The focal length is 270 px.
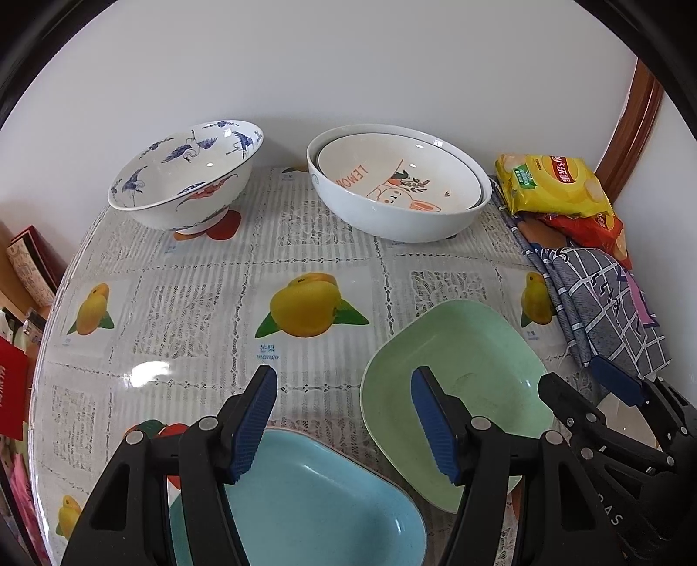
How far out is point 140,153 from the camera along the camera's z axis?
21.8 cm

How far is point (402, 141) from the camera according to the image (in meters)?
0.297

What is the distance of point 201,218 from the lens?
0.715 ft

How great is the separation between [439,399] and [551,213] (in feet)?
1.167

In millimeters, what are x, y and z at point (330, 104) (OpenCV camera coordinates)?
(-18, -256, 276)

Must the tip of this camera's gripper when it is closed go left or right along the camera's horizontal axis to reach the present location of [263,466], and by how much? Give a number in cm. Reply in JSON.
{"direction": "left", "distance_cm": 5.1}

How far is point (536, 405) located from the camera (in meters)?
0.169

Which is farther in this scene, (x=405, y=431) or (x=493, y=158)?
(x=493, y=158)

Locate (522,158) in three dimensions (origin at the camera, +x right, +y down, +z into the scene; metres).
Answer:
(0.254, -0.206, 0.278)

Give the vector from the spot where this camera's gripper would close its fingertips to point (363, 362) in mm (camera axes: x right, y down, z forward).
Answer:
(14, 9, 67)

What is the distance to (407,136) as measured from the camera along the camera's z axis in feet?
0.967

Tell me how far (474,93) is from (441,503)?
45.9cm

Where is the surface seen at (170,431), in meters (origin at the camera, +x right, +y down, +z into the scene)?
(-0.130, 0.097, 0.154)

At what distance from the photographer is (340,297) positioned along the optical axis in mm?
219

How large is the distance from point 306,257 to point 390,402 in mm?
148

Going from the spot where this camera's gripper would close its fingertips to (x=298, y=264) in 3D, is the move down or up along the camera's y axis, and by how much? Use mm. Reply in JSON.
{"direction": "up", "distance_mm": 69}

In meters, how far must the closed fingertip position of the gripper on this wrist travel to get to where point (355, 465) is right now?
0.056

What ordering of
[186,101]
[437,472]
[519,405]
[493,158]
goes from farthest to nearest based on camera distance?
1. [493,158]
2. [186,101]
3. [519,405]
4. [437,472]

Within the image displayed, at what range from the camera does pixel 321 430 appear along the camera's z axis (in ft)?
0.554

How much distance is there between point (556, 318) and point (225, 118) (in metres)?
0.477

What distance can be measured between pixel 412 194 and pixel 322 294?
17.3cm

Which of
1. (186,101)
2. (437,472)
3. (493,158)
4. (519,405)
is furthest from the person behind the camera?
(493,158)

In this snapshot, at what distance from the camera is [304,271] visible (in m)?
0.237

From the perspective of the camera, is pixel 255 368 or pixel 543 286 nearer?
pixel 255 368

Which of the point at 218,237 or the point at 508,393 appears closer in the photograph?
the point at 508,393

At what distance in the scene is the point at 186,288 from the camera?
0.220 m

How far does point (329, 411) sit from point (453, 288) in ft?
0.509
